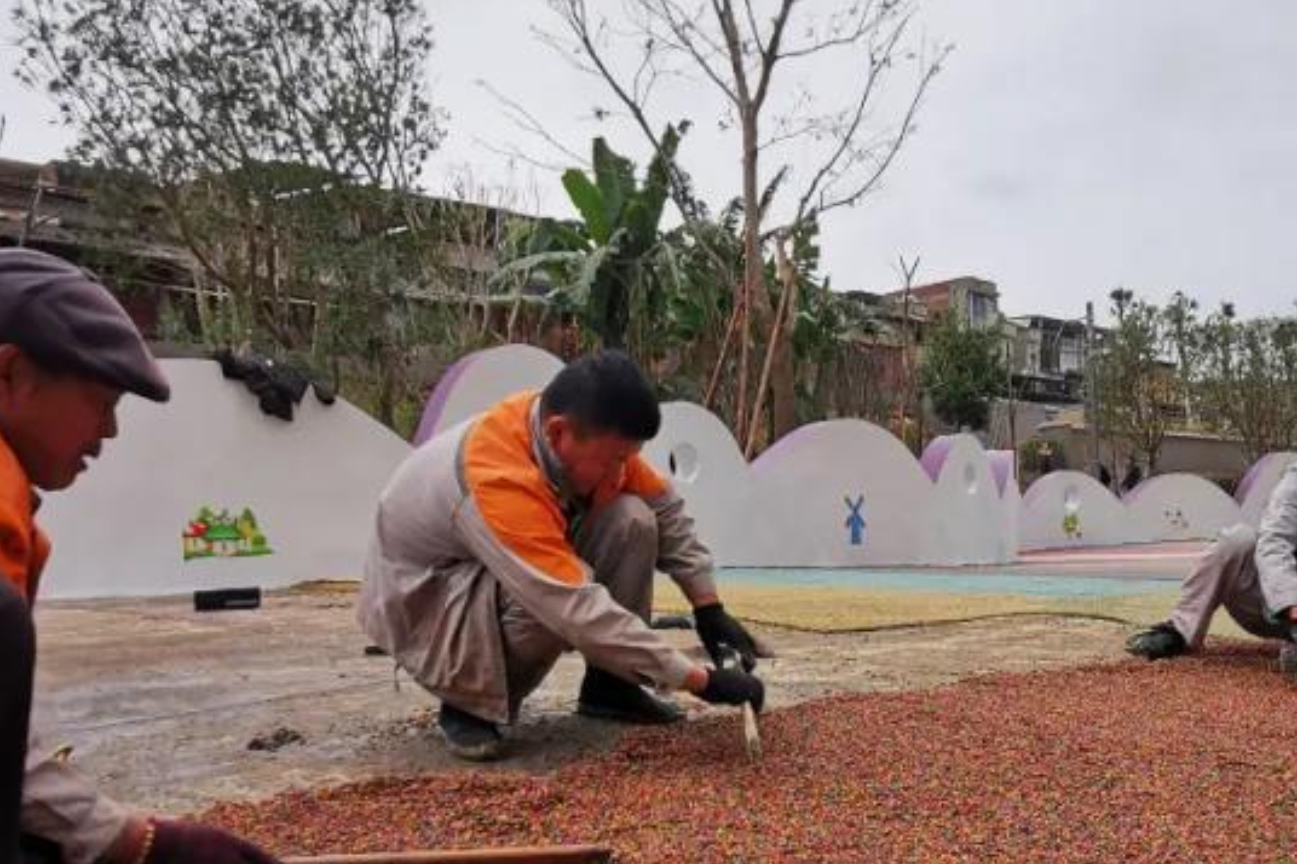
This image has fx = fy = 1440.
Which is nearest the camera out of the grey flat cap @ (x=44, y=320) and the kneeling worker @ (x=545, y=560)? grey flat cap
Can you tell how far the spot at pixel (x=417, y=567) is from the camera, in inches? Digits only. 96.0
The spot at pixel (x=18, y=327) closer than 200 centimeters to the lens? Yes.
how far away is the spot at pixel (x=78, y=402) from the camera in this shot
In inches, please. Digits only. 55.0
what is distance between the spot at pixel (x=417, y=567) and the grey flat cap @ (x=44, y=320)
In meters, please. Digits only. 1.105
